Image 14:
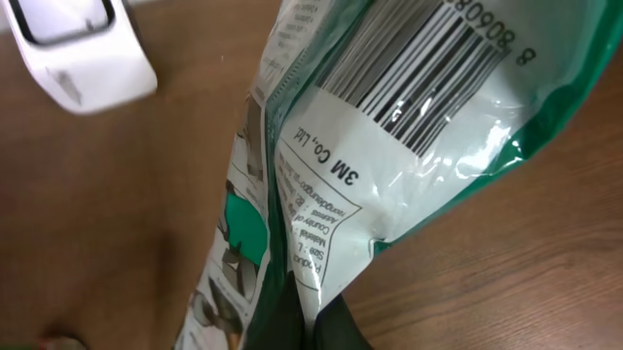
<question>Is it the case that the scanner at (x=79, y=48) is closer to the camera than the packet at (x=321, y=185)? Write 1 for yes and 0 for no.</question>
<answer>0</answer>
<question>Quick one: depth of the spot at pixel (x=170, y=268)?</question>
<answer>25.8 cm</answer>
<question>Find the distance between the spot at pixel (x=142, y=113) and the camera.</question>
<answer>31.4 cm</answer>
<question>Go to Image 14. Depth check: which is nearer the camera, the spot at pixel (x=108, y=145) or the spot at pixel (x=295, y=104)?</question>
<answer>the spot at pixel (x=295, y=104)</answer>
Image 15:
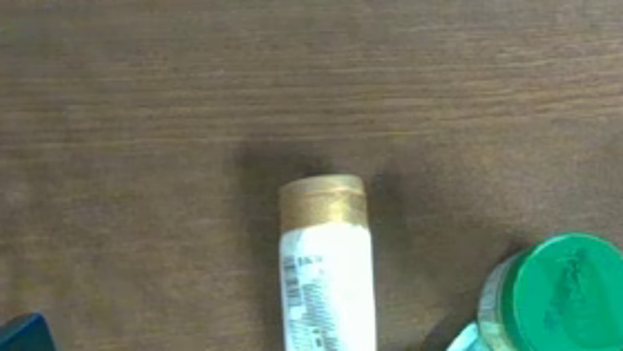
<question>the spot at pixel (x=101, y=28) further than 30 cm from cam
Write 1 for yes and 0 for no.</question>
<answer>1</answer>
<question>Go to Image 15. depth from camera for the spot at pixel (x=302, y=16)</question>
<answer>46.6 cm</answer>
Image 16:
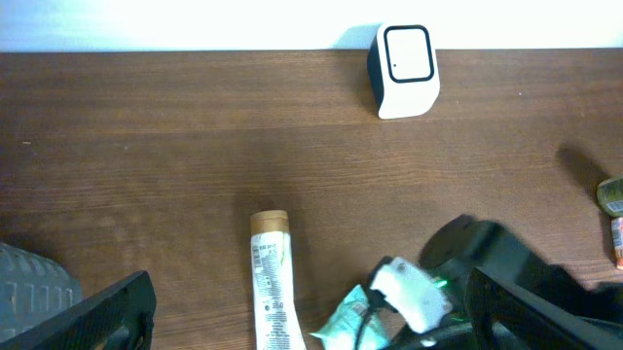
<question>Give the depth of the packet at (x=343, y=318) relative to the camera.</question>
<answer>36.0 cm</answer>
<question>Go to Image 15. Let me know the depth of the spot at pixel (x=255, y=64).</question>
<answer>45.8 cm</answer>
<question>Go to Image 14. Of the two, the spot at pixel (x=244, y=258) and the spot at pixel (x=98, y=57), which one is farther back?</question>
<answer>the spot at pixel (x=98, y=57)</answer>
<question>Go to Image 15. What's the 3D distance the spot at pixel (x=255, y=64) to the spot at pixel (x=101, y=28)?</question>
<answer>9.7 cm</answer>
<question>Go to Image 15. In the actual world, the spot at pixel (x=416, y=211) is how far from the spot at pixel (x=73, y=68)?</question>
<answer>22.5 cm</answer>
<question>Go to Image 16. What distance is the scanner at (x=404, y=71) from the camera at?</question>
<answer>45.8 cm</answer>
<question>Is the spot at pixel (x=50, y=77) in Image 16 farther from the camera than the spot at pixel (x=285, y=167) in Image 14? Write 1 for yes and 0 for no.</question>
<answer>1</answer>
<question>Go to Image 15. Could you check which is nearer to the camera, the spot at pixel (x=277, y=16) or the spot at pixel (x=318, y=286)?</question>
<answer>the spot at pixel (x=318, y=286)</answer>
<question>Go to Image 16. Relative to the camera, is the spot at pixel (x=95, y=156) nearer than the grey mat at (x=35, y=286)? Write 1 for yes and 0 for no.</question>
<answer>0</answer>
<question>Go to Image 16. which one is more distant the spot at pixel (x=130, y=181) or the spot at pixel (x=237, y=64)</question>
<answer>the spot at pixel (x=237, y=64)</answer>
